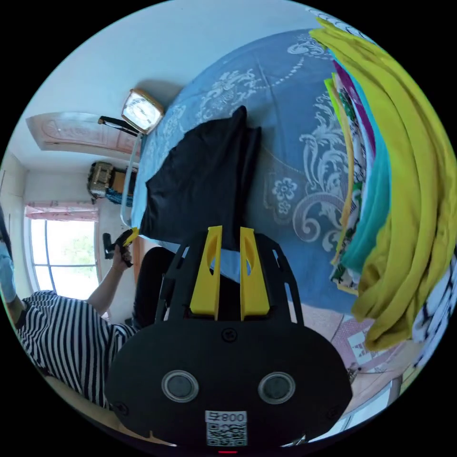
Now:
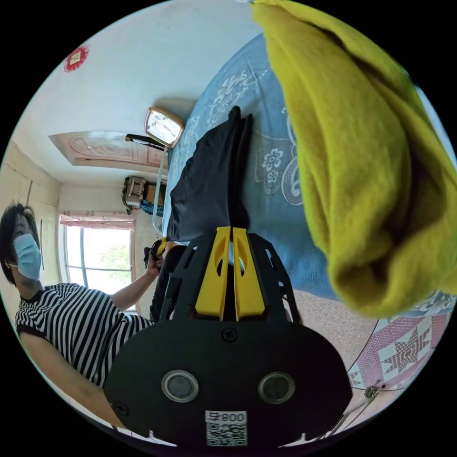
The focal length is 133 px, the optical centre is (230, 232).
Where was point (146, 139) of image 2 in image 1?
[120, 122]
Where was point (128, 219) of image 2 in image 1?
[92, 209]
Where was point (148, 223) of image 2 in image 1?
[113, 213]
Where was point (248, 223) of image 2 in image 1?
hidden
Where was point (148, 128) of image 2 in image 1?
[124, 111]
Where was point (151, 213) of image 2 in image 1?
[117, 203]
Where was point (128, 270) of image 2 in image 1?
[93, 264]
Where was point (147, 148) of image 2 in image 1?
[119, 132]
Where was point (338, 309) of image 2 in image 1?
hidden
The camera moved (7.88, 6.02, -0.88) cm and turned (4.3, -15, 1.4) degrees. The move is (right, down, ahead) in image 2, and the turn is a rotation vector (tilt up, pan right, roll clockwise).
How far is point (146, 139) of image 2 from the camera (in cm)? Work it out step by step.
In image 1: (120, 122)
Lens distortion: too large to triangulate
Estimated depth ≈ 123.7 cm
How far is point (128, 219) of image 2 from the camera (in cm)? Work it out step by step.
In image 1: (92, 209)
Lens distortion: too large to triangulate
Estimated depth ≈ 293.3 cm
